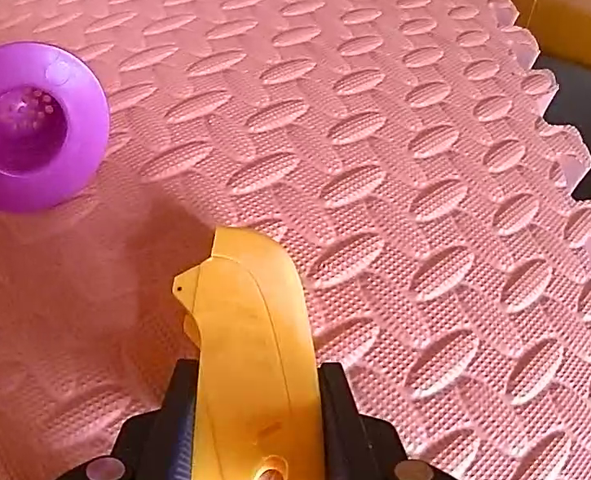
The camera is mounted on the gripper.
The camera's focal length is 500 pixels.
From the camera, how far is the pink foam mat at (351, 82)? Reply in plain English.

The camera depth at the pink foam mat at (351, 82) is 21.0 centimeters.

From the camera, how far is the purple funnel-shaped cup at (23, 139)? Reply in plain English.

The camera depth at the purple funnel-shaped cup at (23, 139) is 14.4 centimeters.

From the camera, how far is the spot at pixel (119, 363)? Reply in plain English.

The camera depth at the spot at pixel (119, 363) is 12.8 centimeters.

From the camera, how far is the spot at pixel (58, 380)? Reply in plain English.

The camera depth at the spot at pixel (58, 380) is 12.2 centimeters.

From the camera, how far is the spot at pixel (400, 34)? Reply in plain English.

The camera depth at the spot at pixel (400, 34) is 24.1 centimeters.

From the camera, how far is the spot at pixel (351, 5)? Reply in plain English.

The camera depth at the spot at pixel (351, 5) is 25.6 centimeters.

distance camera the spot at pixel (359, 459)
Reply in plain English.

In camera coordinates, the spot at pixel (359, 459) has a depth of 8.5 centimeters.

